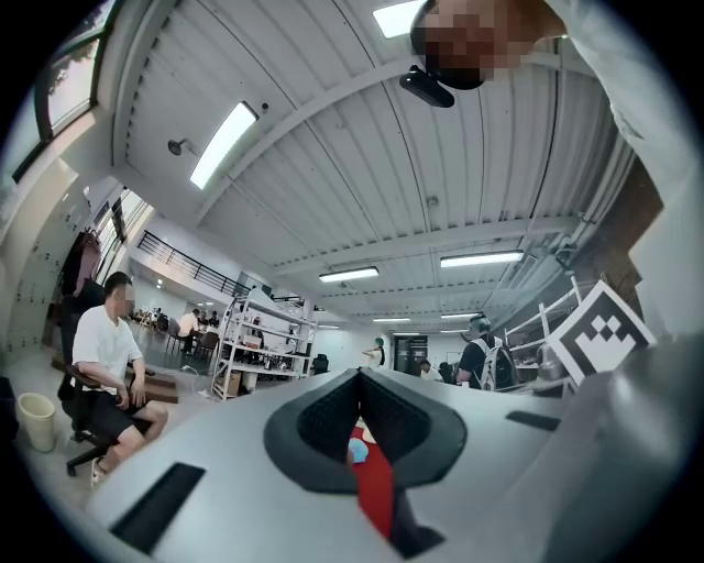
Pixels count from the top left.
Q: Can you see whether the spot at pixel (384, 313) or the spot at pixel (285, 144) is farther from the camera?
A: The spot at pixel (384, 313).
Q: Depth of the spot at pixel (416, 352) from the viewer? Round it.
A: 5.3 meters.
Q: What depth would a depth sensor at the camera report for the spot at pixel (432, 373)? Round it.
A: 3.5 meters.
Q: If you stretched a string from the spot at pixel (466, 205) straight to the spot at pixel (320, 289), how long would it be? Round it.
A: 4.0 meters.
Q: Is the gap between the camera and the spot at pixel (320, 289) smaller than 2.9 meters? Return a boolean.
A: False
